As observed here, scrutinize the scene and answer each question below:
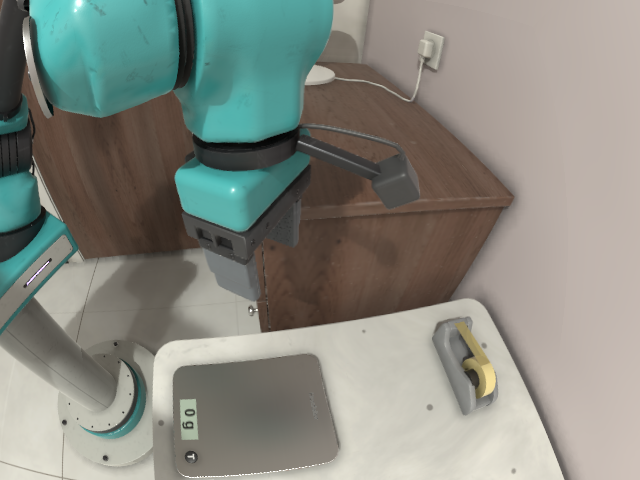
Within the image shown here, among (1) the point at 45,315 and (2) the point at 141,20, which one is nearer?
(2) the point at 141,20

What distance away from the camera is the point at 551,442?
36.2 cm

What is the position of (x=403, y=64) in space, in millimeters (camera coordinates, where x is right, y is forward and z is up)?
(236, 775, 495)

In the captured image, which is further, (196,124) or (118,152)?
(118,152)

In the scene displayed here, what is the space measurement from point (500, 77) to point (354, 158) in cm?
46.7

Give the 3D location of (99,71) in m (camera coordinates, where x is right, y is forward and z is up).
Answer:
(-0.082, 0.086, 0.063)

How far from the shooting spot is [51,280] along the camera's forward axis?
1306 millimetres

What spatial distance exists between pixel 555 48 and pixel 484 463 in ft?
2.07

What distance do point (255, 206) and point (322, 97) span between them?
0.60 meters

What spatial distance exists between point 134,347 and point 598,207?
1479mm

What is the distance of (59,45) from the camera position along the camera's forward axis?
71 mm

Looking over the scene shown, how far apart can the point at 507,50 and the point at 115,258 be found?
1.84 m

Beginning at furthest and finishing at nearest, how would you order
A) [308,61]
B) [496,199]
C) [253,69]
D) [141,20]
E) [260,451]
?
1. [496,199]
2. [260,451]
3. [308,61]
4. [253,69]
5. [141,20]

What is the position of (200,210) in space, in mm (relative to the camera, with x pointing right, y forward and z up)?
(-73, 182, 18)

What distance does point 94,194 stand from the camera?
3.905 ft

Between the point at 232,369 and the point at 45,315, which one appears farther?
the point at 45,315

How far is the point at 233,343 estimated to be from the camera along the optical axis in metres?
0.47

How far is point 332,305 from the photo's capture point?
593 millimetres

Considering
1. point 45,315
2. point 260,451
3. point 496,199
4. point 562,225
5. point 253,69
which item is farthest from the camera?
point 45,315

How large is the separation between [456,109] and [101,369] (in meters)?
1.28

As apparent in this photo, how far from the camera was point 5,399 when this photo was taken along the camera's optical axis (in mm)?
796

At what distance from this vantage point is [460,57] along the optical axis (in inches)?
21.28

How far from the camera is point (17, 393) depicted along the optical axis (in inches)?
33.09
